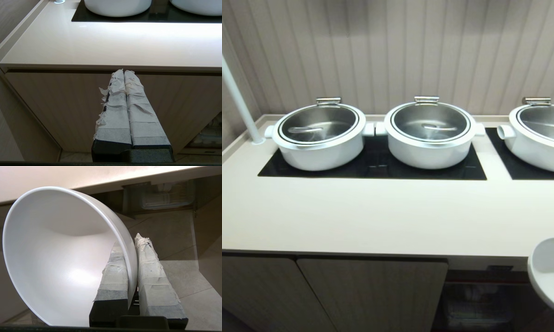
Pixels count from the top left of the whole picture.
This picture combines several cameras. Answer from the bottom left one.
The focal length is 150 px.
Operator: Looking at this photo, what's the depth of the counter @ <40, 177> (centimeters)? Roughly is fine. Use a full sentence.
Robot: Looking through the camera, the counter @ <40, 177> is about 34 cm away.
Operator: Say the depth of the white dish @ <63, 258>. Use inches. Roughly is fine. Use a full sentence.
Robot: From where the picture was taken, the white dish @ <63, 258> is about 7 in away.
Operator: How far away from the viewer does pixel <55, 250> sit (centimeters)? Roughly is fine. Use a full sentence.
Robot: The camera is separated from pixel <55, 250> by 17 cm.
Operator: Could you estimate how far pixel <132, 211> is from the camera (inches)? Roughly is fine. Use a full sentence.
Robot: Looking through the camera, pixel <132, 211> is about 40 in away.
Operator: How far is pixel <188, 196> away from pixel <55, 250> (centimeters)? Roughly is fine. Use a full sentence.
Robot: Pixel <55, 250> lies at a distance from pixel <188, 196> of about 80 cm.
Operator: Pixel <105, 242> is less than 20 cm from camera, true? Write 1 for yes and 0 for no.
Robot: 1
